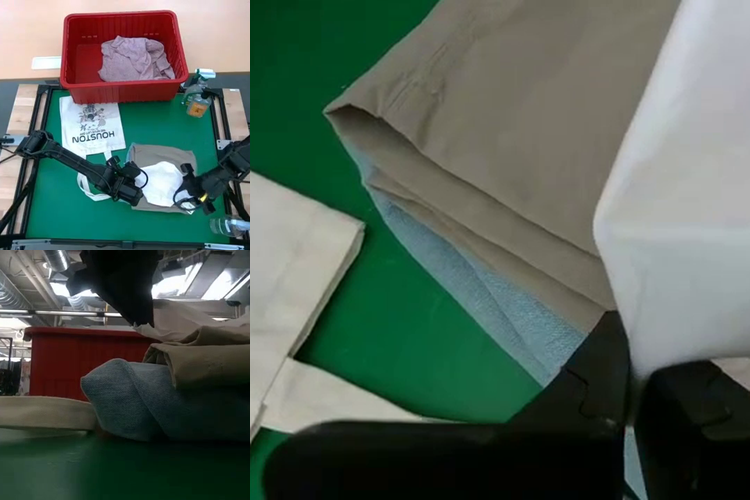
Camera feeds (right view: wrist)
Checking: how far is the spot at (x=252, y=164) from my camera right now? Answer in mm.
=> That's 284 mm.
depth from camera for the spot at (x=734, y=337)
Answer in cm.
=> The spot at (x=734, y=337) sits about 8.4 cm away.
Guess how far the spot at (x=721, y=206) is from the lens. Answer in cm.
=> Looks like 10.2 cm.
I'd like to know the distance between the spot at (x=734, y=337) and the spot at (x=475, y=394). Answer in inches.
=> Estimated: 6.0 in.
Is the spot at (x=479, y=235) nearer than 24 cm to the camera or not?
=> yep
